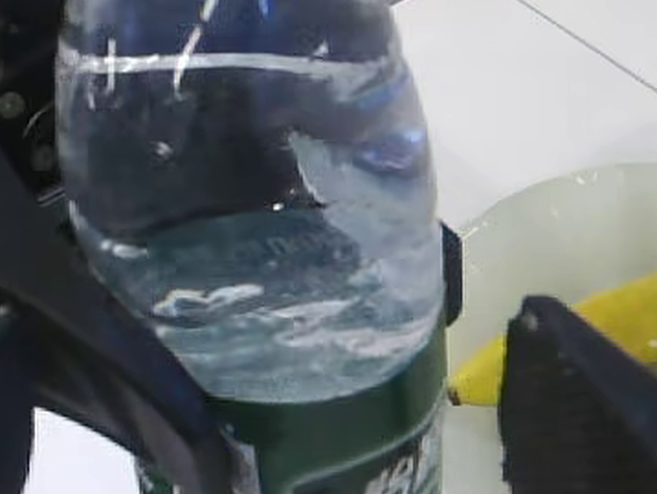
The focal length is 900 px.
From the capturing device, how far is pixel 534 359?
0.359 ft

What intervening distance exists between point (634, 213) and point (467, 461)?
0.163 meters

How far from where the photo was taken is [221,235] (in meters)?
0.136

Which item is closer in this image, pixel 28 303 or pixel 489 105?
pixel 28 303

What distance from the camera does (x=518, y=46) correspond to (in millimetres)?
703

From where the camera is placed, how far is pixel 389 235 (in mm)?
143

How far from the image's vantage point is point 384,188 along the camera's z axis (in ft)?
0.460

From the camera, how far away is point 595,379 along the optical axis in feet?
0.320

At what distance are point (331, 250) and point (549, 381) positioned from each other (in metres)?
0.044

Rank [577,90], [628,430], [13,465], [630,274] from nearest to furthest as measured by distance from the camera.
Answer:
[628,430] < [13,465] < [630,274] < [577,90]

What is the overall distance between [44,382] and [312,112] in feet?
0.241

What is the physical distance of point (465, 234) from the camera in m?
0.495

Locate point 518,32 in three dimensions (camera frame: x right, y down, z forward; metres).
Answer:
(0.152, -0.172, 0.717)

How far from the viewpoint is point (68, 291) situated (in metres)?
0.155

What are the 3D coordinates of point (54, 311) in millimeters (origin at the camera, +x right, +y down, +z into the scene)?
(-46, 11, 151)

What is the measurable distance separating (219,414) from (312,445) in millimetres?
16

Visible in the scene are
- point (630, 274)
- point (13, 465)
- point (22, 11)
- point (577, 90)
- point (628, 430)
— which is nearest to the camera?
point (628, 430)

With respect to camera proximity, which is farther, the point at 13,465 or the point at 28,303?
the point at 28,303

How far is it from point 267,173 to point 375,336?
3.3 cm

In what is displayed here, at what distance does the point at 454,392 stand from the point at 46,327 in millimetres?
320

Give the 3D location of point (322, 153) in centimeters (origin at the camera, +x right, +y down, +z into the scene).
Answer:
(-0.1, -1.4, 13.3)

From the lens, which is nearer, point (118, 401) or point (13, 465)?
point (13, 465)

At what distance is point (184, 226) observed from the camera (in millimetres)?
136
